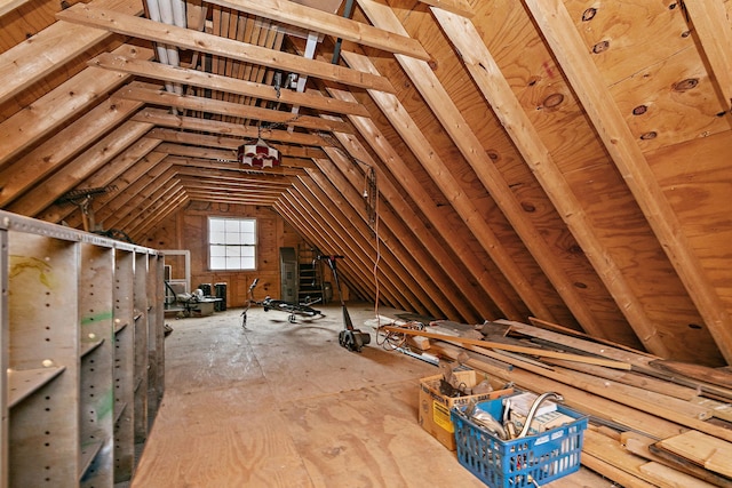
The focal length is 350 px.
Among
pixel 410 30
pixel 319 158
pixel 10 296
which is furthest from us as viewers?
pixel 319 158

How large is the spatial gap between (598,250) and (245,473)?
8.24 feet

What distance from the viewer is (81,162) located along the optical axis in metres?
3.06

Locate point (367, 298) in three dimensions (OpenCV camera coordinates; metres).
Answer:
(0.04, 1.37, 8.64)

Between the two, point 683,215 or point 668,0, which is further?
point 683,215

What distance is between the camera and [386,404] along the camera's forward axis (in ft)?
8.55

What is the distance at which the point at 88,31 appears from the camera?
184 centimetres

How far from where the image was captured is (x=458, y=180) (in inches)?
113

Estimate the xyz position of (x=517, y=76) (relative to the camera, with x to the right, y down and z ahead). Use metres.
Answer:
(0.83, -0.92, 1.89)

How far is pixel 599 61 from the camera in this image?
1597 millimetres

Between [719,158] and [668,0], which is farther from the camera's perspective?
[719,158]

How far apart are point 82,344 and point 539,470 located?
2073 mm

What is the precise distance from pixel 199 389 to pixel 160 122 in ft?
7.98

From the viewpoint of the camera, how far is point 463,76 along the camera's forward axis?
2117 mm

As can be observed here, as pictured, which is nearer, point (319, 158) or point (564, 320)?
point (564, 320)

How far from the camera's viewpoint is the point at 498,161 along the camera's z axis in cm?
245

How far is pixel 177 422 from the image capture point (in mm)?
2355

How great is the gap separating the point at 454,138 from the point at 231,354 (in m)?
3.36

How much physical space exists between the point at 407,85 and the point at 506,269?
71.3 inches

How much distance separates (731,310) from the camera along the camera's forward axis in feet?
6.85

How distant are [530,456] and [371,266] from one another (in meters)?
4.41

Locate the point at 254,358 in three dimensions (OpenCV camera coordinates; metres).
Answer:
(-1.23, 1.26, 3.83)

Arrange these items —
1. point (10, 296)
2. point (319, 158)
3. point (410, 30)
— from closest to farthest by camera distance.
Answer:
point (10, 296) → point (410, 30) → point (319, 158)
